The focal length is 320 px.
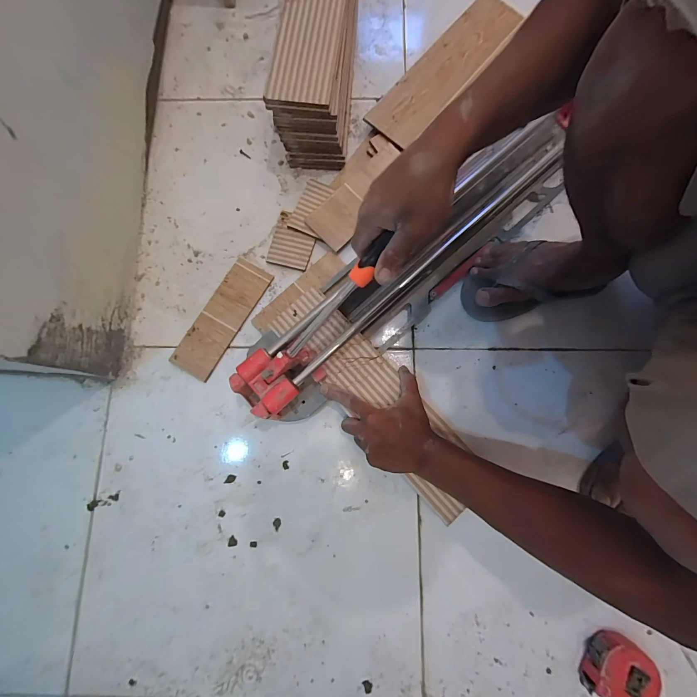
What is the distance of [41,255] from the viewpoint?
17.33 inches

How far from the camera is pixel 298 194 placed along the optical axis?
1.927 ft

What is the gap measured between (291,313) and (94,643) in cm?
55.6

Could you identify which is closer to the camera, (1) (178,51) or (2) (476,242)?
(2) (476,242)

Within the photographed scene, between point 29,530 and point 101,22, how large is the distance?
0.876 metres

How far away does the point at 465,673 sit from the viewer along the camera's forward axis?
1.453ft

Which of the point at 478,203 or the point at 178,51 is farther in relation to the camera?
the point at 178,51

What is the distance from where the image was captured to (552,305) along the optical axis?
0.525 meters

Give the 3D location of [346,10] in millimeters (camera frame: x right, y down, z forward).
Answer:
(-3, -535, 500)

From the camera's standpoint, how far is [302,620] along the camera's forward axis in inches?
18.11

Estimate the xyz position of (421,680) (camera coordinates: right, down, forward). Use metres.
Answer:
(0.101, 0.461, 0.440)

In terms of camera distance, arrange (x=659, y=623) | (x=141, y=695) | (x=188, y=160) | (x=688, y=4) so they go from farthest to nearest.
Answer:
(x=188, y=160), (x=141, y=695), (x=659, y=623), (x=688, y=4)

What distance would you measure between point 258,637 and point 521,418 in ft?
1.670

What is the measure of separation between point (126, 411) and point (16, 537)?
0.241m

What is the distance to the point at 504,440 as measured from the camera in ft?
1.622

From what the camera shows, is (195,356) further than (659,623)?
Yes

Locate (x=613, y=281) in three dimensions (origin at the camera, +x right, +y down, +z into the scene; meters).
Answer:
(0.433, -0.109, 0.517)

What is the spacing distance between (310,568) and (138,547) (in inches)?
10.23

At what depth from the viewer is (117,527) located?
1.578 ft

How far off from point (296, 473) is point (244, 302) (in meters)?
0.292

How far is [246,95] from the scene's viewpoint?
625 mm

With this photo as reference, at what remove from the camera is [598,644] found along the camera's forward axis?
434 millimetres

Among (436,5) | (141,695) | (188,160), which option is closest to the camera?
(141,695)
